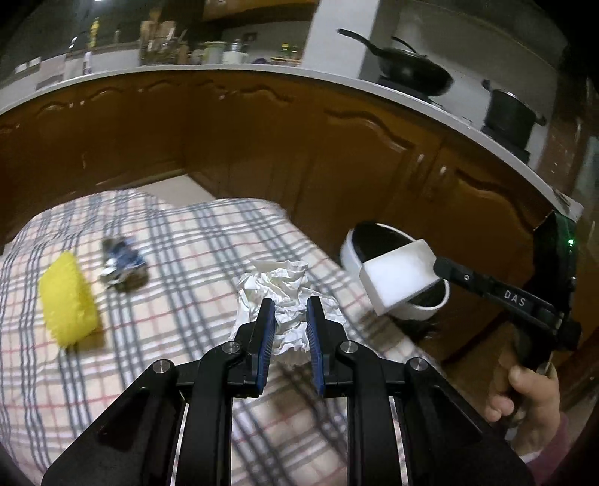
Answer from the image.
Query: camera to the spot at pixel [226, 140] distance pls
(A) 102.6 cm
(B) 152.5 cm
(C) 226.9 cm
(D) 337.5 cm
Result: A
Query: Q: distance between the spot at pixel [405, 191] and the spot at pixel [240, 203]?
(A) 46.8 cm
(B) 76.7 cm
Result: A
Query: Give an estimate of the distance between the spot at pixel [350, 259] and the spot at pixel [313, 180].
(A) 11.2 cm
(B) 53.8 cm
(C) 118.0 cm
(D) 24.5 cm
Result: B
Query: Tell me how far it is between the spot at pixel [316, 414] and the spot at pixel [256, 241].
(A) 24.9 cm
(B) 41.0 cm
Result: A
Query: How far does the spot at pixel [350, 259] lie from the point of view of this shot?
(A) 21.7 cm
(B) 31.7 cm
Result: B
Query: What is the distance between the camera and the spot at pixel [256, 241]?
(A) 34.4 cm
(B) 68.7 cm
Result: A
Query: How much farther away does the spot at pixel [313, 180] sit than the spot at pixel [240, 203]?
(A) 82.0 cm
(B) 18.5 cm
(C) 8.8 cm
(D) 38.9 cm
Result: D
